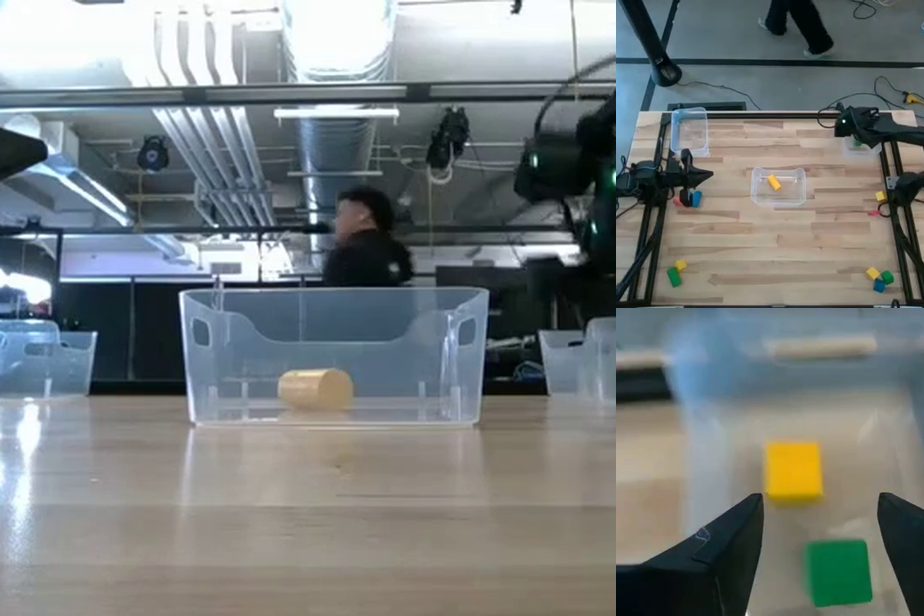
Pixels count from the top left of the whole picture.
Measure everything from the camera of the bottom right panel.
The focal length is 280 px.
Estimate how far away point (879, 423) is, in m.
0.21
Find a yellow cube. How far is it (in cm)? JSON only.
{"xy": [793, 469], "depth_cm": 15.8}
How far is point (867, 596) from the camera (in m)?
0.15
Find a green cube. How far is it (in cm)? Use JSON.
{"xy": [838, 571], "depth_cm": 14.9}
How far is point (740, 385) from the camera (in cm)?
19.6
